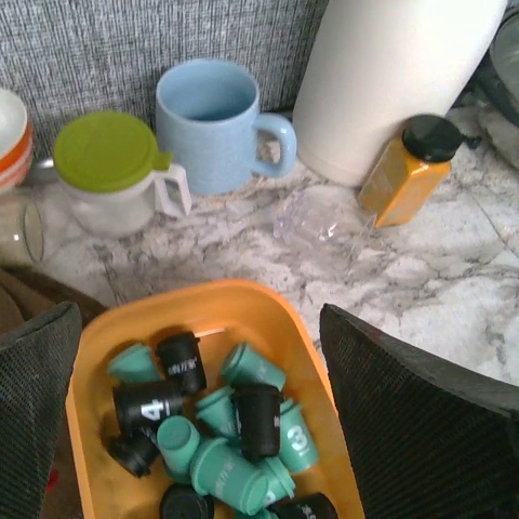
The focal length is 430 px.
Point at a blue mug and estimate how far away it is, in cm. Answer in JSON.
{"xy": [221, 105], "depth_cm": 40.8}
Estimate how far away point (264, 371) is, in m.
0.308
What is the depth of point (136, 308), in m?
0.293
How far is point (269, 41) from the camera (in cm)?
44.5
